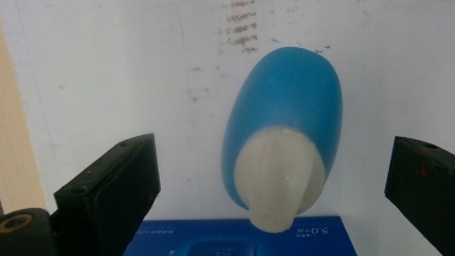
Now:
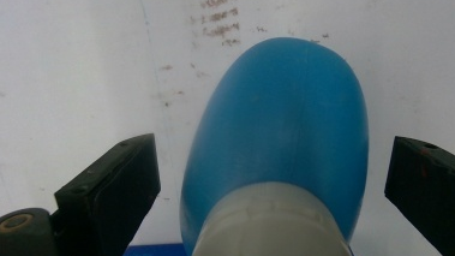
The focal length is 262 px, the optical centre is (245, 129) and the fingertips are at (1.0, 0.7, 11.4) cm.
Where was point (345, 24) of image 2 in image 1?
[343, 38]
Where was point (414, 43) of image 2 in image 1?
[402, 54]
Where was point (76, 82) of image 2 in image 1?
[122, 78]
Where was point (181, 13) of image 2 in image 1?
[211, 26]
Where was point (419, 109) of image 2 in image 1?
[405, 110]
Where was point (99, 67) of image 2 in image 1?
[141, 67]
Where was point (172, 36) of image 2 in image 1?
[202, 44]
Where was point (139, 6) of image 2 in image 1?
[177, 19]
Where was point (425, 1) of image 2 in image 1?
[411, 20]
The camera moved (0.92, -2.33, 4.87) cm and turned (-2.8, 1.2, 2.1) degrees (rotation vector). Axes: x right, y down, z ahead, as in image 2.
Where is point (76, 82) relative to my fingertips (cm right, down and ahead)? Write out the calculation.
In image 1: (122, 78)
Lens distortion: small
With the camera's turn undone = (122, 78) rotated by (2.8, -1.2, -2.1) degrees = (112, 69)
Parallax in x = 112 - 76 = 36 px
Pixels from centre = 112 - 245 = -133 px
Depth = (focal length · move right - pixels from centre · move ahead) / parallax = (262 · 0.92 - (-133) · 4.87) / 36 = (241.04 - (-647.71)) / 36 = 888.75 / 36 = 24.7 cm
Right of the camera ≈ -16.1 cm
Down from the camera ≈ -4.5 cm
Offset = (right, down, depth) - fingertips = (-16.1, -4.5, 24.7) - (1.0, 0.7, 11.4) = (-17.1, -5.2, 13.3) cm
Between the fingers? no
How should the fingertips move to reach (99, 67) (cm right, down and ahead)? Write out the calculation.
In image 1: (141, 67)
Lens distortion: small
With the camera's turn undone = (141, 67) rotated by (2.8, -1.2, -2.1) degrees = (131, 57)
Parallax in x = 131 - 99 = 32 px
Pixels from centre = 131 - 245 = -114 px
Depth = (focal length · move right - pixels from centre · move ahead) / parallax = (262 · 0.92 - (-114) · 4.87) / 32 = (241.04 - (-555.18)) / 32 = 796.22 / 32 = 24.9 cm
Right of the camera = (x - centre x) · depth / focal length = (99 - 245) · 24.9 / 262 = -13.9 cm
Down from the camera = (y - centre y) · depth / focal length = (67 - 129) · 24.9 / 262 = -5.9 cm
Offset = (right, down, depth) - fingertips = (-13.9, -5.9, 24.9) - (1.0, 0.7, 11.4) = (-14.9, -6.6, 13.5) cm
Between the fingers? no
